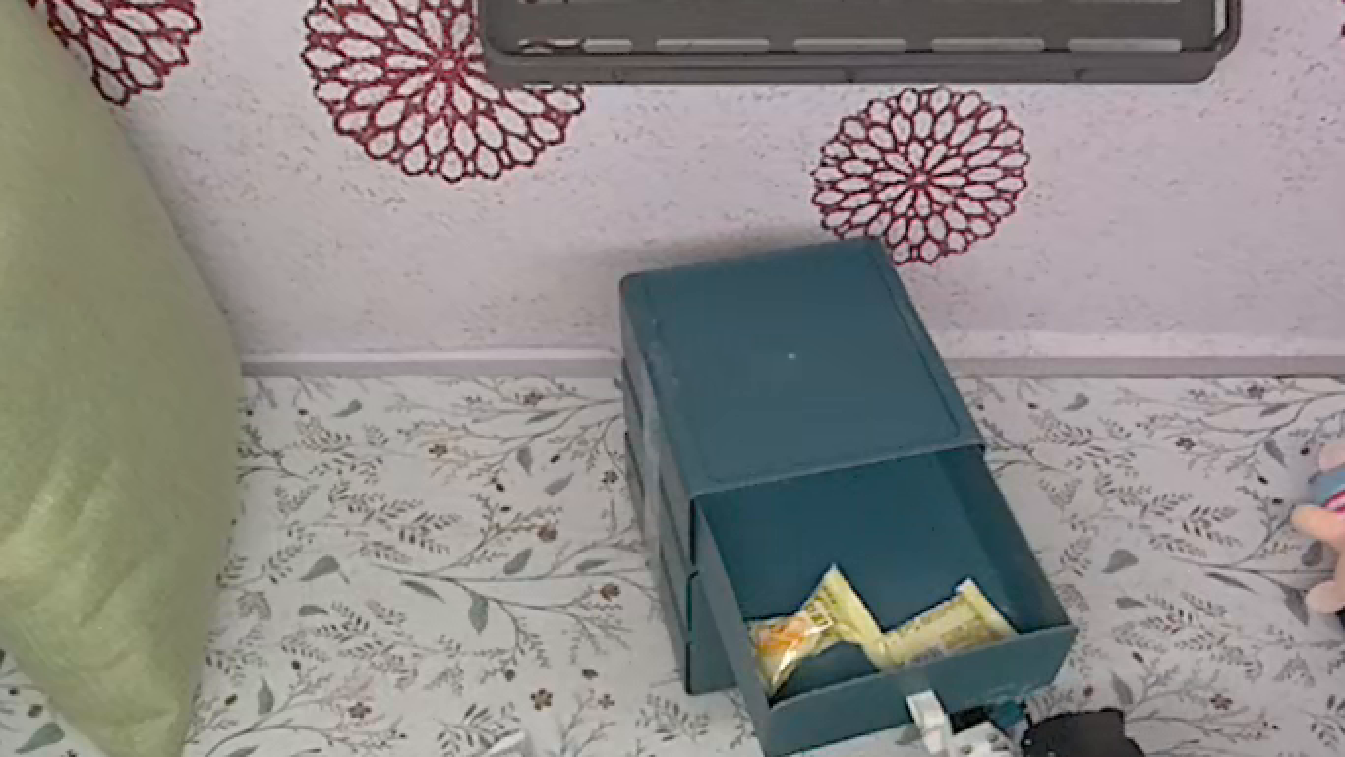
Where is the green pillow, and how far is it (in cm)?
(56, 455), 86.5 cm
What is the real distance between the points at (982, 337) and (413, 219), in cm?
49.8
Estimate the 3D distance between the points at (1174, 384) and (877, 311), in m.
0.40
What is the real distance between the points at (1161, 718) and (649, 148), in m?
0.57
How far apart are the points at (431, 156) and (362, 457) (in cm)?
24.6
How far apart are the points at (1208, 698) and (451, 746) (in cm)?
53.7
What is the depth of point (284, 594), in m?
1.10
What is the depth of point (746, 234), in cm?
119.3
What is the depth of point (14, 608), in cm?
88.0
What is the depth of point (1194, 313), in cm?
126.9
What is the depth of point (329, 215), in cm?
116.3
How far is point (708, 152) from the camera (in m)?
1.14
